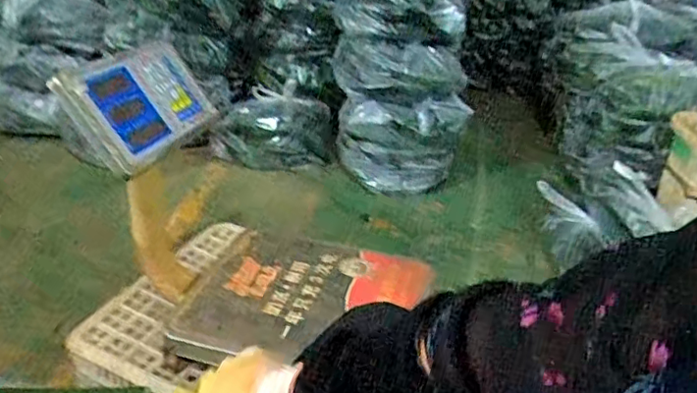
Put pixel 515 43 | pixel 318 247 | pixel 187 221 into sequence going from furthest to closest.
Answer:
1. pixel 515 43
2. pixel 318 247
3. pixel 187 221

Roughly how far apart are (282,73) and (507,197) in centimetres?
80.7

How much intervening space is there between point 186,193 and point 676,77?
1.369m

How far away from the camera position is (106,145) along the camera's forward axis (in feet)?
2.331

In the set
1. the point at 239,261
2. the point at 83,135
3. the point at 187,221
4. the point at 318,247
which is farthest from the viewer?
the point at 318,247

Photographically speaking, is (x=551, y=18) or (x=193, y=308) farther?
(x=551, y=18)

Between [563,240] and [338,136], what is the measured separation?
68.5 centimetres

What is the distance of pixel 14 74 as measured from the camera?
5.670ft

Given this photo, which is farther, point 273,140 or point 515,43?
point 515,43

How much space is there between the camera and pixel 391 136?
1.627m

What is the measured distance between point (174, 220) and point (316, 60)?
0.699 metres

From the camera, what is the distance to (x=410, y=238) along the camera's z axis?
65.80 inches

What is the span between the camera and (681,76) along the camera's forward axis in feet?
5.103

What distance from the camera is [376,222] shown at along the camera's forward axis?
1671 mm

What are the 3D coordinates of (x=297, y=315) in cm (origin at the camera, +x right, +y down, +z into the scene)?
(-7.1, 16.9, 82.2)

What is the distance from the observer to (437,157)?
1.743 meters

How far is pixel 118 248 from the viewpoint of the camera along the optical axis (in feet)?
4.533

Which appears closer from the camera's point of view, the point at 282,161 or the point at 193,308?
the point at 193,308

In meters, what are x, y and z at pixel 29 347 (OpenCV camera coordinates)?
(-0.596, 0.282, 1.087)

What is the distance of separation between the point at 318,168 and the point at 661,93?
0.956 m

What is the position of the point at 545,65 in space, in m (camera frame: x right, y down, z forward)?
(0.890, -0.593, 2.629)

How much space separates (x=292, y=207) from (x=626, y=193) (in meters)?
0.903

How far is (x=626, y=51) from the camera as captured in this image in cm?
182.7
